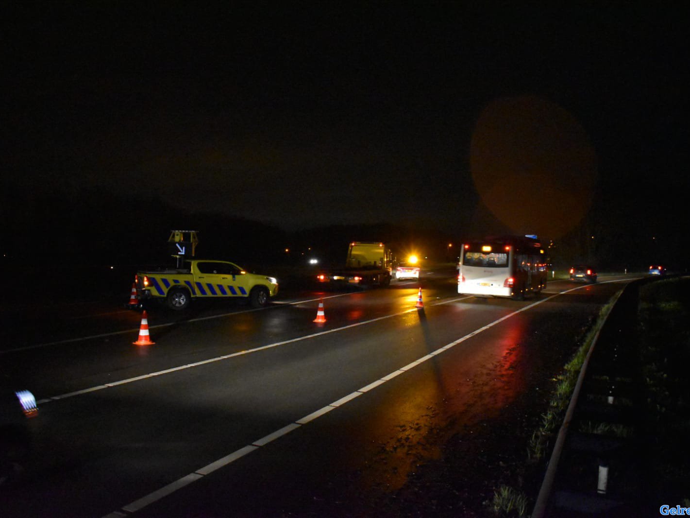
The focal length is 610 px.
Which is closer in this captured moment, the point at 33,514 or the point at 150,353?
the point at 33,514

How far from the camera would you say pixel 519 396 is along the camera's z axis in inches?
363

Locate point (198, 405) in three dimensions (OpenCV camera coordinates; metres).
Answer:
(-1.97, 1.97, 8.29)

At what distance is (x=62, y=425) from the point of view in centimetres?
723

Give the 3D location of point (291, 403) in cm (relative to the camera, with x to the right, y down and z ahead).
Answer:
(-75, 200, 853)

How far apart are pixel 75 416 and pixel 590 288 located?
39.4 m

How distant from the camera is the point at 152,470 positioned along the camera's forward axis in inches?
229

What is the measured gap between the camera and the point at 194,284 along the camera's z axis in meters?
20.9

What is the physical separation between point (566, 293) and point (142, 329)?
2710cm

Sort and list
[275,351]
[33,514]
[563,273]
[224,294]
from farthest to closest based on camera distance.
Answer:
1. [563,273]
2. [224,294]
3. [275,351]
4. [33,514]

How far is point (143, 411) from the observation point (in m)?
7.93

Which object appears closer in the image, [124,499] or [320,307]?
[124,499]

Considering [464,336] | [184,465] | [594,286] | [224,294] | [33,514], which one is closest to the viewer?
[33,514]

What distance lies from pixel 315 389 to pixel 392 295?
804 inches

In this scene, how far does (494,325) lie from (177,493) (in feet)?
47.6

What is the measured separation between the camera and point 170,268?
69.1 ft

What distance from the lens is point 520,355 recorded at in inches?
511

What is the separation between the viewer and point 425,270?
218 ft

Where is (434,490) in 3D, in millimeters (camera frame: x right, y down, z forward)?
(788, 2036, 5395)

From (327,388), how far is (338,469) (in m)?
3.60

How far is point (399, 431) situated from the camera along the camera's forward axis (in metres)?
7.24

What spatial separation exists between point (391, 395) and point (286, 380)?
188 cm

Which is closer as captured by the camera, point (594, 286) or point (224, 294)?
point (224, 294)
